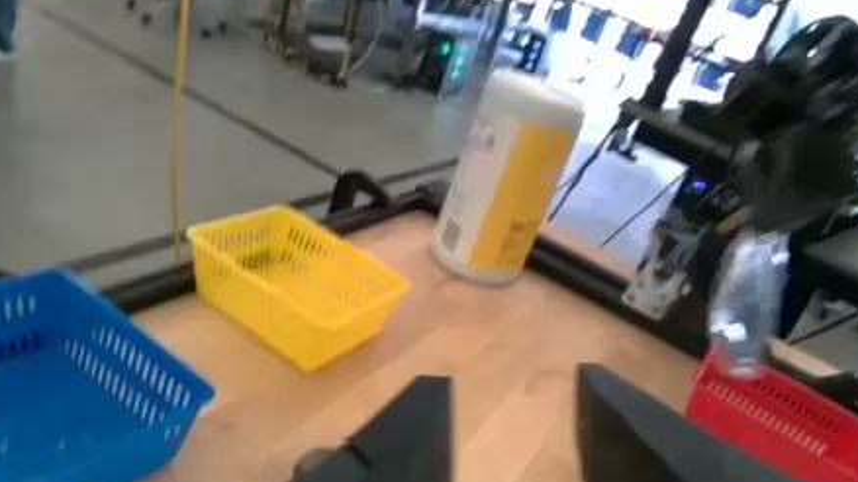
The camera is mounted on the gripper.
In the camera view, which way is the blue bin seen at x=44, y=396 from the yellow bin seen at x=304, y=279: left or right?
A. left
B. right
A
Is the yellow bin seen at x=304, y=279 more than 33 cm in width?
A. No
B. Yes
A
With the camera as the reference point, is the blue bin seen at x=44, y=396 closer or farther than the yellow bin seen at x=304, y=279?
A. closer
B. farther
A
Toward the blue bin seen at x=44, y=396, does the yellow bin seen at x=304, y=279 need to move up or down in the image?
A. up
B. down
B
